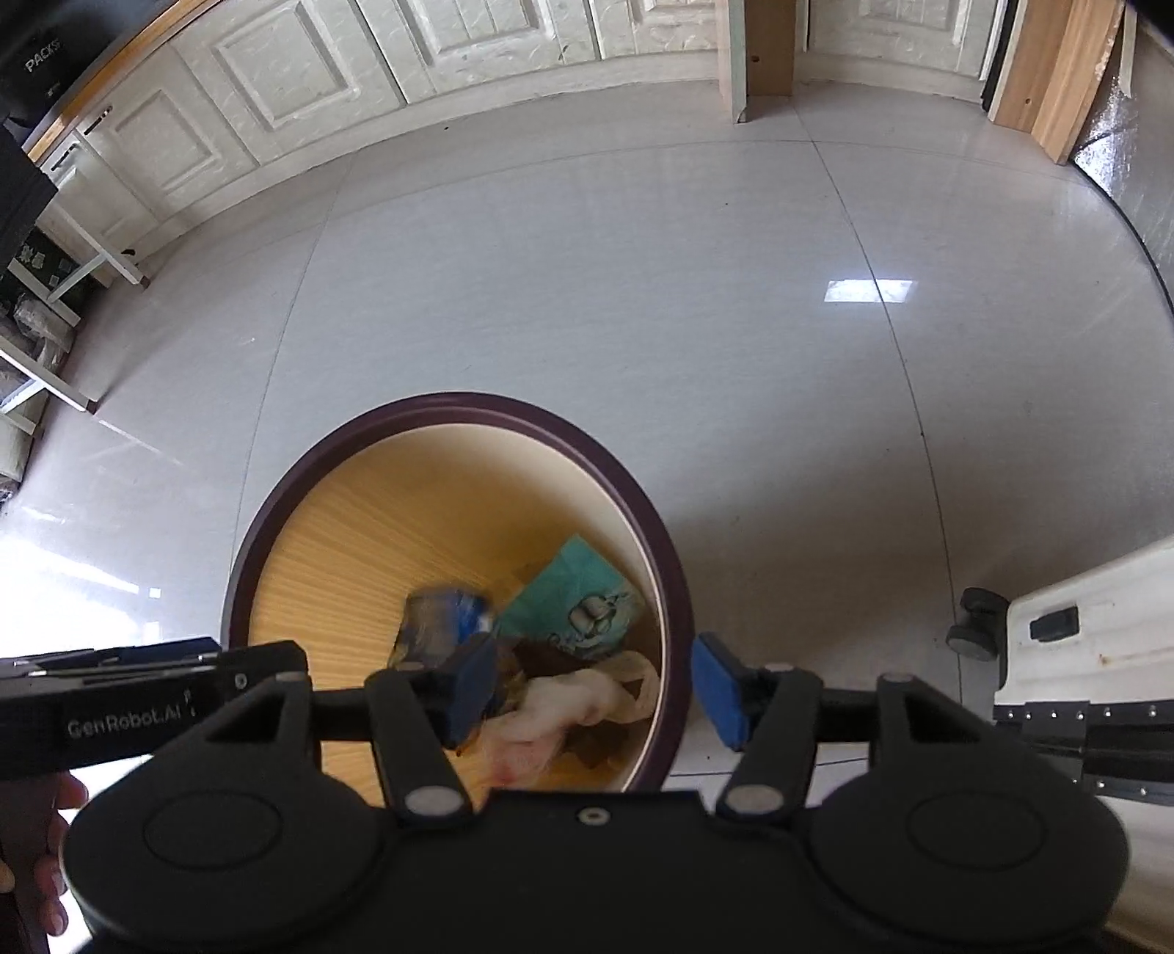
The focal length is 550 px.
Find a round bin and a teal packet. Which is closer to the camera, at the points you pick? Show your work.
Round bin: at (434, 488), depth ≈ 32.9 cm
Teal packet: at (580, 607), depth ≈ 37.5 cm
Compare the depths: 32.9 < 37.5
Closer: round bin
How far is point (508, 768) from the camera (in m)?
0.31
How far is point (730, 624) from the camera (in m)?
0.45
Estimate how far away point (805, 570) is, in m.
0.45
